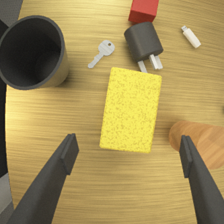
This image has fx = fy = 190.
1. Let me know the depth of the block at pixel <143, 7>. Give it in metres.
0.21 metres
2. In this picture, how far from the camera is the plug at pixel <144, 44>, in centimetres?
21 centimetres
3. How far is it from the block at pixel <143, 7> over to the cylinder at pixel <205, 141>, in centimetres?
17 centimetres
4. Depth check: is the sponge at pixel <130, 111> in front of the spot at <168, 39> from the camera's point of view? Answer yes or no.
Yes
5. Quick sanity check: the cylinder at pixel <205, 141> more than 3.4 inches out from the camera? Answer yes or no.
Yes
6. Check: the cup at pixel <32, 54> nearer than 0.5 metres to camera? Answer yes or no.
Yes
